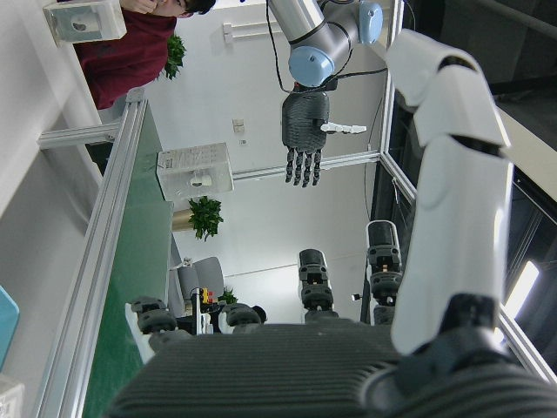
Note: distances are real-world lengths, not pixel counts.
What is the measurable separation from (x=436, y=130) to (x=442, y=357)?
0.471 feet

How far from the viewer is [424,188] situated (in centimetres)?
19.7

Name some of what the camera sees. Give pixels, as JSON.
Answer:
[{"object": "wrapped box", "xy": [193, 171]}]

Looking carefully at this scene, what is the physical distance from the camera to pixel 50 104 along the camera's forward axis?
1.11 m

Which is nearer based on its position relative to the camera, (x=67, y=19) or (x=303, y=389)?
(x=303, y=389)

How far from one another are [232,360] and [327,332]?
5.8 cm

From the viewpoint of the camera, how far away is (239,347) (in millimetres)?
178

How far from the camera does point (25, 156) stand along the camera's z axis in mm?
940

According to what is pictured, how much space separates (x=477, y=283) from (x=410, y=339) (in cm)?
2.6

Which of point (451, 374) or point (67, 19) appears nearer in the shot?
point (451, 374)

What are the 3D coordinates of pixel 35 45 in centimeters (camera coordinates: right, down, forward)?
(-62.6, -42.6, 102.8)

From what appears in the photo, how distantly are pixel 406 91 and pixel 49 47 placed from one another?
3.907 ft

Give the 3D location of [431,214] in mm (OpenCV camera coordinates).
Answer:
(52, 1, 139)

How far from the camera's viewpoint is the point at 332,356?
0.400 feet

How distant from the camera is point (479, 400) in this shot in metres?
0.10

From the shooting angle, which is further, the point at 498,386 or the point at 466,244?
the point at 466,244

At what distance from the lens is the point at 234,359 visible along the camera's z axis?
0.17m

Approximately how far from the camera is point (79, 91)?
4.421 feet
